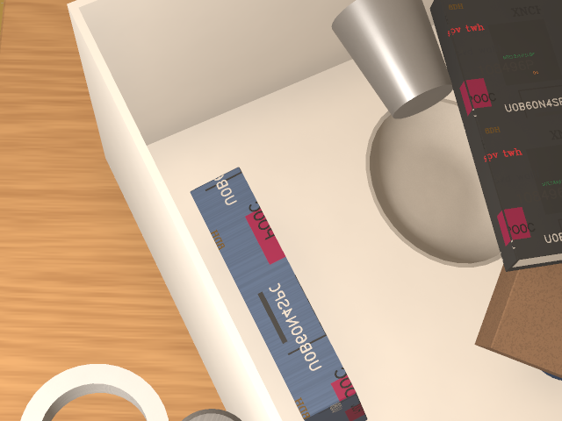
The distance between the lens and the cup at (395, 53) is 91 cm.
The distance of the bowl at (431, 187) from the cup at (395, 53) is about 11 cm.
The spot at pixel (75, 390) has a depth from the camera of 95 cm.
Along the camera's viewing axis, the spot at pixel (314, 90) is 106 cm out.
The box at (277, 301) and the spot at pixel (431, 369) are 15 cm apart.
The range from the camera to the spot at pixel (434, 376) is 97 cm.
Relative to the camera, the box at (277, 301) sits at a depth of 89 cm.
